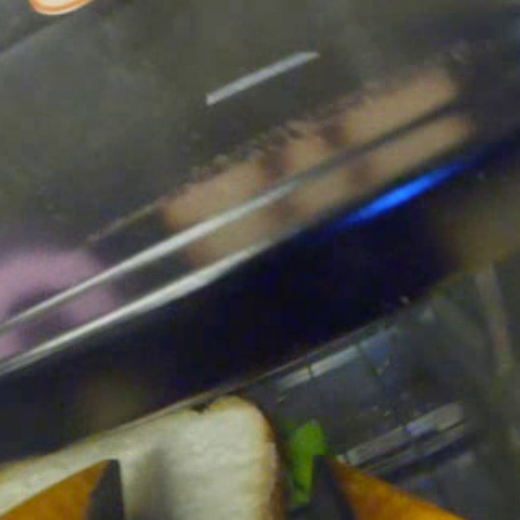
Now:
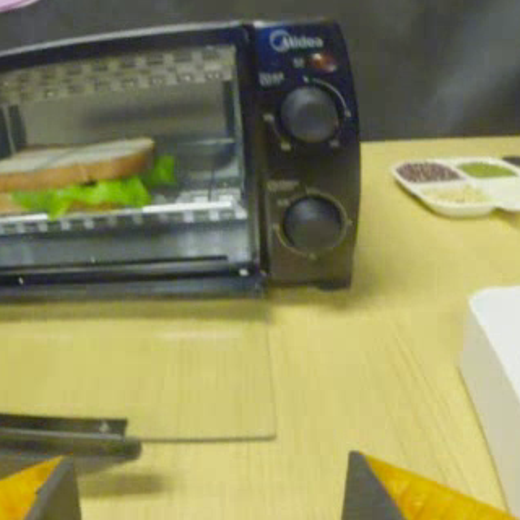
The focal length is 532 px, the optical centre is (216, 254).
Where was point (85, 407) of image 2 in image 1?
out of view
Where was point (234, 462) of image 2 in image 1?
out of view
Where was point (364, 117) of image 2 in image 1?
hidden
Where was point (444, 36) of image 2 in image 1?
out of view
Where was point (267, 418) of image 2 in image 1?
out of view
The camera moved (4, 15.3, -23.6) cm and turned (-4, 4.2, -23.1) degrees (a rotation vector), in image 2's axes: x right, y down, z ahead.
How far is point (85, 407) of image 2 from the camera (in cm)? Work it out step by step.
Same point in image 1: out of view, so can't triangulate
Depth by eye ≈ 28.8 cm
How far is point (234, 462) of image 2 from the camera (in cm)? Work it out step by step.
Same point in image 1: out of view, so can't triangulate
Depth by eye ≈ 24.3 cm
